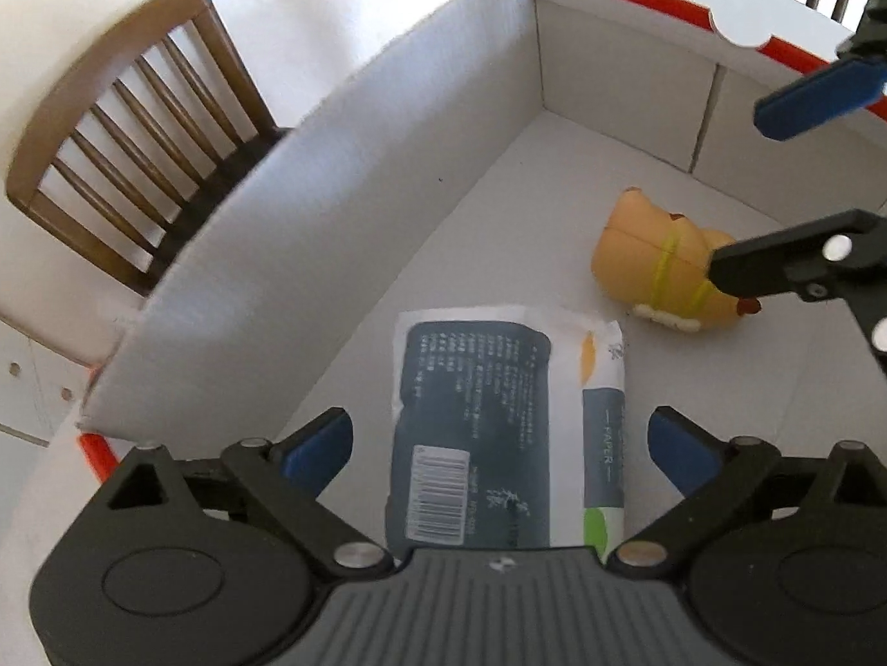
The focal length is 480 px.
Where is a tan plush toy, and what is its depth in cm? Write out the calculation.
Location: (651, 259)
Edge pixels: (654, 321), (702, 229)
Apparent size = √((702 − 654)² + (321 − 229)²) = 104 px
Real size ≈ 4.3 cm
Distance from the camera = focal length × real size ÷ apparent size = 480 × 4.3 ÷ 104 = 19.8 cm
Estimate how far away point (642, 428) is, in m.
0.196
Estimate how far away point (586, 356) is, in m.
0.182
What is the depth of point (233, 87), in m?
0.713
